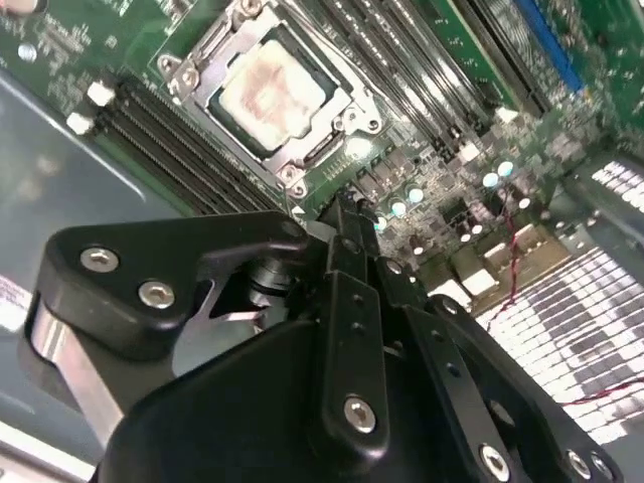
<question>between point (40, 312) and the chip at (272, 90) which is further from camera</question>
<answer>The chip at (272, 90)</answer>
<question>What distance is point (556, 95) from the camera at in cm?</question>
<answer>20.1 centimeters</answer>
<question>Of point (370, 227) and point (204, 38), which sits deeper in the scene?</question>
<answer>Point (204, 38)</answer>
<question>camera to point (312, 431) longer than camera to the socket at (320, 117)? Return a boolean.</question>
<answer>False</answer>
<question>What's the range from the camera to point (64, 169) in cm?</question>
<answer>19.5 centimeters</answer>
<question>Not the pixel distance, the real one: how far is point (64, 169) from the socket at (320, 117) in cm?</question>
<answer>13.0 centimeters</answer>
